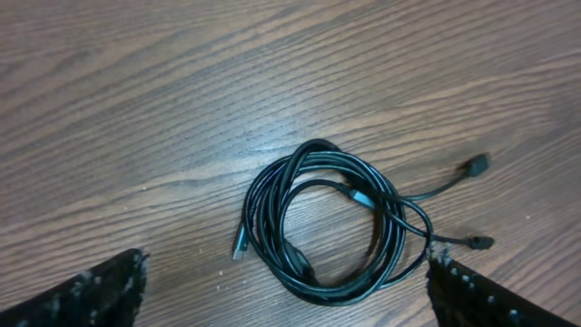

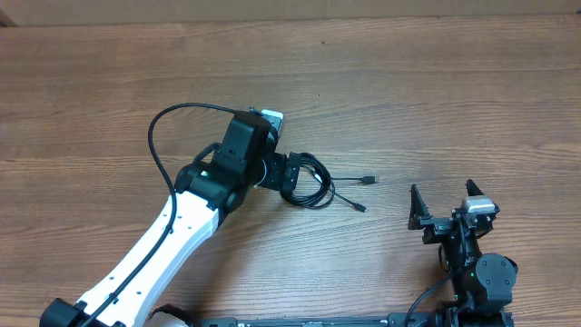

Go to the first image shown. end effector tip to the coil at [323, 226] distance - 15 cm.
